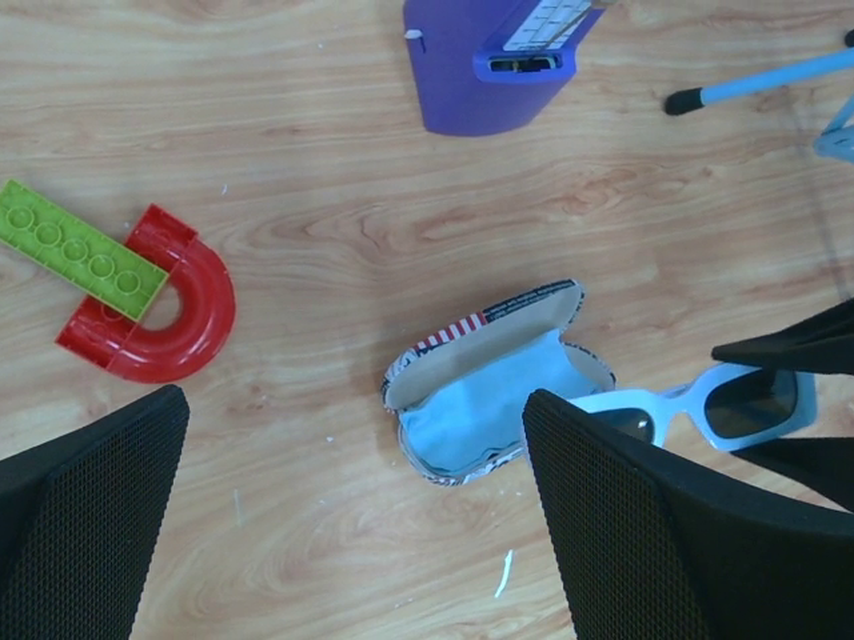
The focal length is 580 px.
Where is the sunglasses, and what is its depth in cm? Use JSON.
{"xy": [714, 400], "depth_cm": 26.9}
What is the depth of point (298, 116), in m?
0.39
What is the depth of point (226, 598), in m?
0.35
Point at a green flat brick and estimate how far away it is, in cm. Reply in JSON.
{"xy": [71, 250], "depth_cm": 31.5}
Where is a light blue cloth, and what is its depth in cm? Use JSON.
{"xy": [474, 400], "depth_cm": 39.5}
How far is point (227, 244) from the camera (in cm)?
36.8
